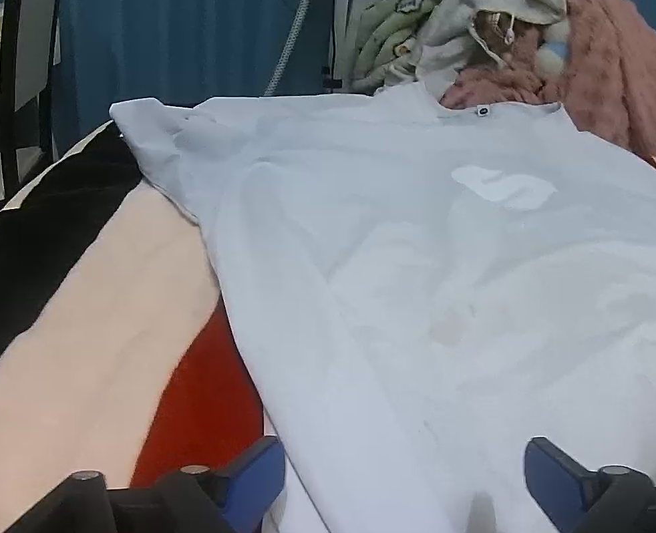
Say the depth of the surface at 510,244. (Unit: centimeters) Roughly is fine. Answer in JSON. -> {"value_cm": 36}
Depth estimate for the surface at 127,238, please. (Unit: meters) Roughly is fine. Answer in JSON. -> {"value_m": 0.36}
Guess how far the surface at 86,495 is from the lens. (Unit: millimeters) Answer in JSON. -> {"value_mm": 82}
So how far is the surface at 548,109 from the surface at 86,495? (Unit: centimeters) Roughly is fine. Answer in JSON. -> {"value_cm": 67}
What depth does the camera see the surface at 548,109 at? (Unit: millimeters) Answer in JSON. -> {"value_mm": 596}
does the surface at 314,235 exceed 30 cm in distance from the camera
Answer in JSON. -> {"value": true}
